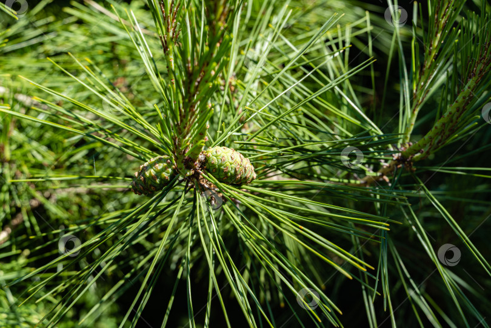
Check whether the distance from the camera to the small green pine cone @ x=228, y=166 is below 350 millimeters.
[1] Yes
[2] No
1
please estimate depth for pixel x=174, y=26
[1] 283 millimeters
[2] 402 millimeters
[3] 570 millimeters
1
Depth estimate for pixel x=187, y=127, please.
[1] 262 millimeters
[2] 68 millimeters
[3] 168 millimeters
[4] 107 millimeters
1
Depth to pixel x=456, y=115, please.
[1] 539 millimeters
[2] 303 millimeters
[3] 959 millimeters
2
Please report the distance between the lens and pixel x=402, y=161.
[1] 171 millimeters
[2] 343 millimeters
2
